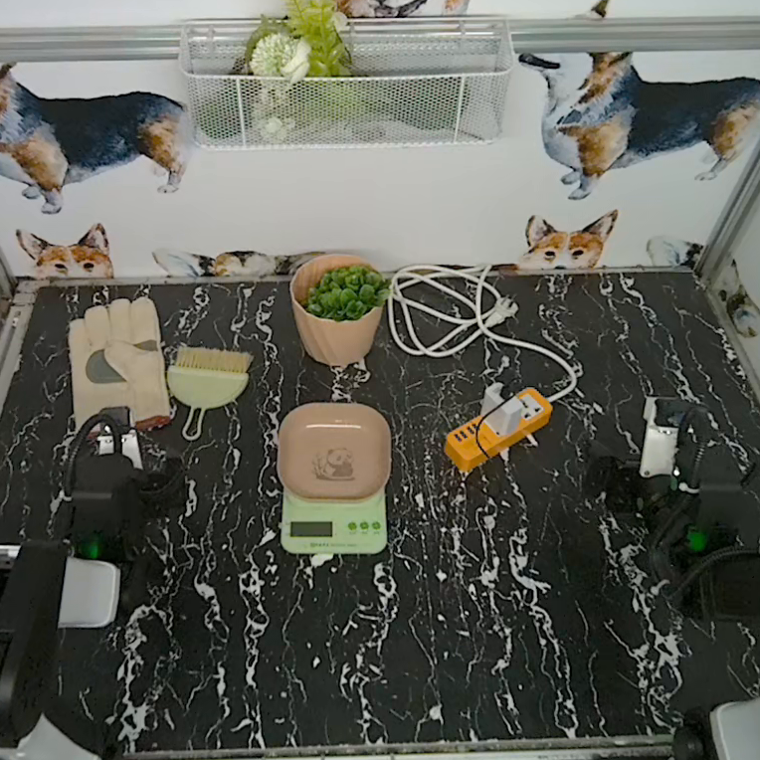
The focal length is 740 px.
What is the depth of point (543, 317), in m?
1.19
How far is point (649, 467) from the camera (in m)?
0.85
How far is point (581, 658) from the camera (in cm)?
85.4
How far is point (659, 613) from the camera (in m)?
0.88
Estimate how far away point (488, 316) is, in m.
1.18
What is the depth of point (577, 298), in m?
1.22
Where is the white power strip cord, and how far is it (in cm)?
(433, 308), 115.0 cm
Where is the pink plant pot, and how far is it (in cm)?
(345, 344), 108.0 cm
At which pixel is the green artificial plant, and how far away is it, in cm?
(340, 294), 102.7 cm
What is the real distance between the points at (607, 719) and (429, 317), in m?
0.59
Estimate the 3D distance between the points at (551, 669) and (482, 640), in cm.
8.1
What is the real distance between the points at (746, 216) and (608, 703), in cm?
76.9
